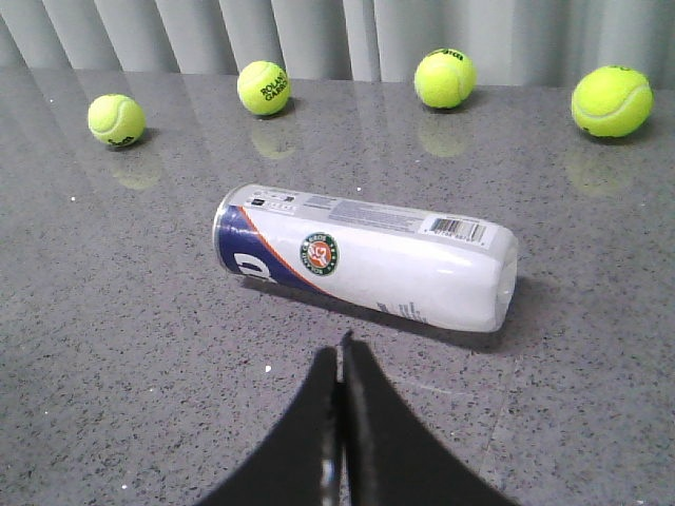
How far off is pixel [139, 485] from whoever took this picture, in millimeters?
298 mm

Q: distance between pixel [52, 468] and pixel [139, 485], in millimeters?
62 mm

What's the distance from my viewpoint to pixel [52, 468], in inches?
12 in

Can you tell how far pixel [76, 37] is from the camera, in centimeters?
98 cm

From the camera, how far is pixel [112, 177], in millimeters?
621 mm

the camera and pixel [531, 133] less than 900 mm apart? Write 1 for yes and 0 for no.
1

